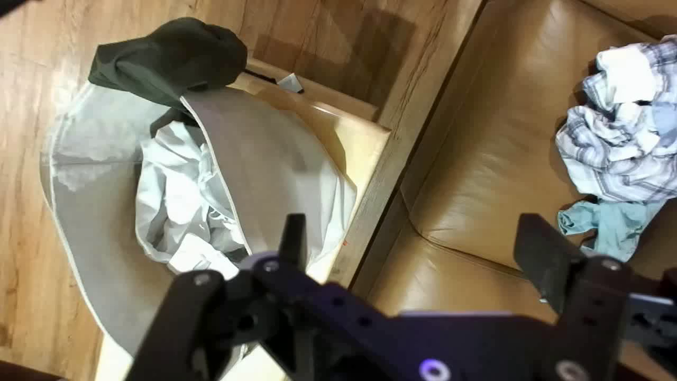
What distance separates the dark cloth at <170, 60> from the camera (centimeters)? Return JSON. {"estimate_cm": 50.6}
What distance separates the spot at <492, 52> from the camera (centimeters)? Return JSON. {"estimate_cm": 86.2}
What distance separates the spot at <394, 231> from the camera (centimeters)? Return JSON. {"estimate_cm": 114.1}
